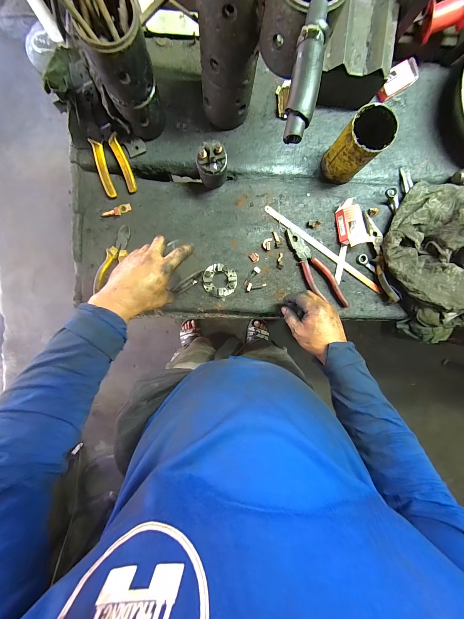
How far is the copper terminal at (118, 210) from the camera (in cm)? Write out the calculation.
Edges: (102, 217), (131, 205)
Real size across the line of sight: about 6.2 cm
Size in the image = sqrt((131 - 102)^2 + (217 - 205)^2) = 31 px
Focal length: about 230 px
Distance from the camera = focal length * real size / size in the image = 230 * 6.2 / 31 = 46.0 cm
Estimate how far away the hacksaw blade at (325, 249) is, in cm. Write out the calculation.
Edges: (264, 206), (380, 292)
Real size across the line of sight: about 30.2 cm
Size in the image = sqrt((380 - 264)^2 + (292 - 206)^2) = 144 px
Distance from the camera = focal length * real size / size in the image = 230 * 30.2 / 144 = 48.2 cm
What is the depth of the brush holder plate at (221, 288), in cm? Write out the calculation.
Edges: (202, 280), (237, 280)
Real size across the line of sight: about 7.4 cm
Size in the image = 237 - 202 = 35 px
Distance from the camera = focal length * real size / size in the image = 230 * 7.4 / 35 = 48.6 cm
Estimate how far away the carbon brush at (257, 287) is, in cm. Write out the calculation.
Edges: (247, 286), (266, 286)
Real size across the line of sight: about 4.0 cm
Size in the image = 266 - 247 = 19 px
Distance from the camera = focal length * real size / size in the image = 230 * 4.0 / 19 = 48.4 cm
